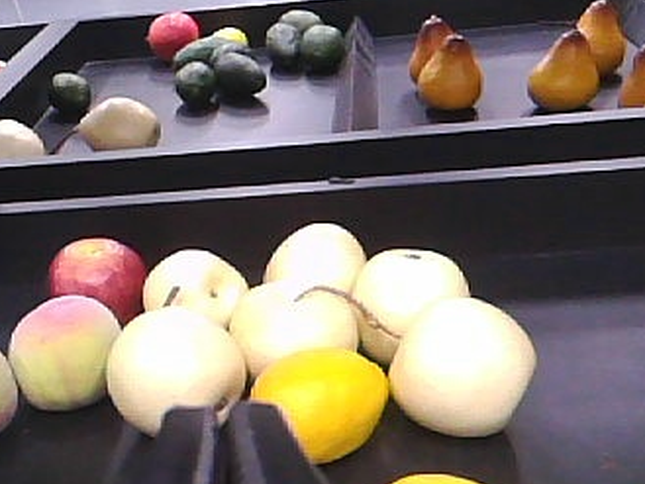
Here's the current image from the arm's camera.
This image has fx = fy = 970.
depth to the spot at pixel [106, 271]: 0.696 m
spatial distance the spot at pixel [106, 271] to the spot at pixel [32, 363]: 0.107 m
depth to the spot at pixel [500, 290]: 0.761 m
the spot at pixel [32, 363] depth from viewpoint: 0.610 m
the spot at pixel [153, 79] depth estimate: 1.410 m
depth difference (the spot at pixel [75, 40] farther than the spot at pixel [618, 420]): 0.894 m
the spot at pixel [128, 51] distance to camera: 1.542 m
